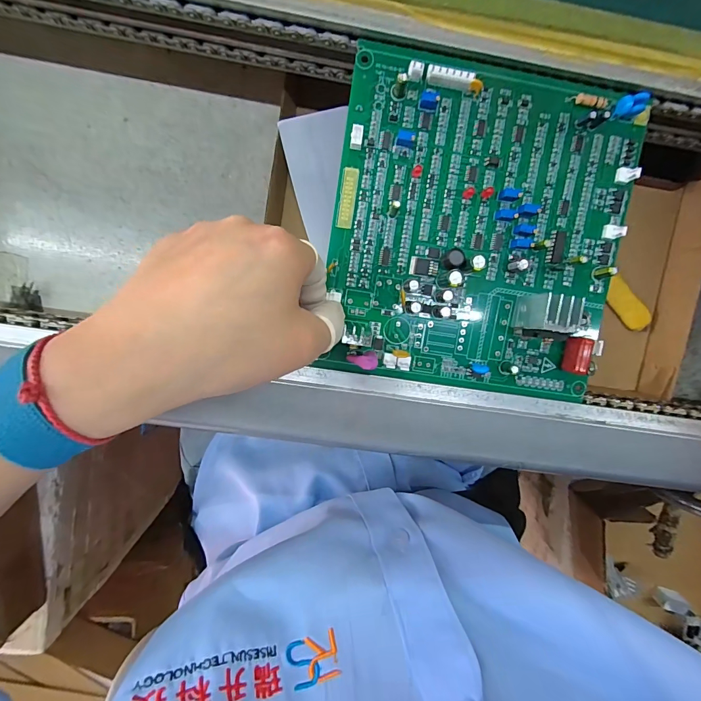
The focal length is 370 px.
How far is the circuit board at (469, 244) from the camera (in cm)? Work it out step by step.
Edge pixels: (499, 66), (447, 385)
Real size ≈ 18.6 cm
Size in pixels = sqrt((499 - 447)^2 + (385 - 66)^2) = 323 px
Depth = focal length * real size / size in pixels = 370 * 18.6 / 323 = 21.3 cm
